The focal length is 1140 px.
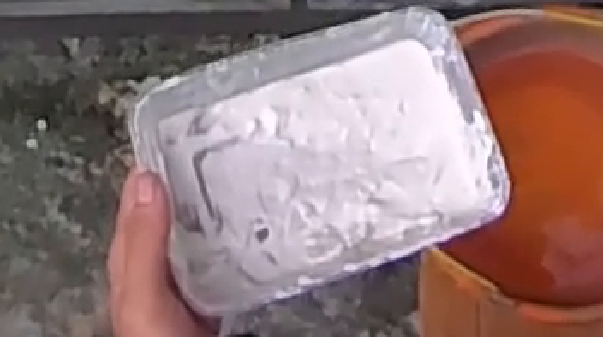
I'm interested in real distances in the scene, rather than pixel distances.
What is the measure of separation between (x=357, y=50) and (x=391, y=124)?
42 mm

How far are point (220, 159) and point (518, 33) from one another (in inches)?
20.22

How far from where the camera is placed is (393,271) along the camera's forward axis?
1598 millimetres

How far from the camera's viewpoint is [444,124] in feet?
1.91

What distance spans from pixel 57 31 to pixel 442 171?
3.744 feet

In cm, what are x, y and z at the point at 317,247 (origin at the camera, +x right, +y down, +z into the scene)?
(0.8, 3.9, 56.9)

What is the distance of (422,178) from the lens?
1.905 feet

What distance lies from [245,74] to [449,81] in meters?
0.10

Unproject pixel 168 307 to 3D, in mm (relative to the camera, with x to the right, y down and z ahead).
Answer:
(-58, 61, 504)

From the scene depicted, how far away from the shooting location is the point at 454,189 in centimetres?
57.8

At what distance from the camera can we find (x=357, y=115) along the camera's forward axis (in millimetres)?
584

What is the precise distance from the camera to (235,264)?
1.843 ft

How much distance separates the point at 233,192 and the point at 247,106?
0.04 metres

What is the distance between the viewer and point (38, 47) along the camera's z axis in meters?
1.62

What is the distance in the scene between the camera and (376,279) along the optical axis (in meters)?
1.58

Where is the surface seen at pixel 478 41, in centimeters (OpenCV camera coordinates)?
(15.7, -11.2, 101.0)

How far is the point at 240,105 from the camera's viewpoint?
57.9 cm
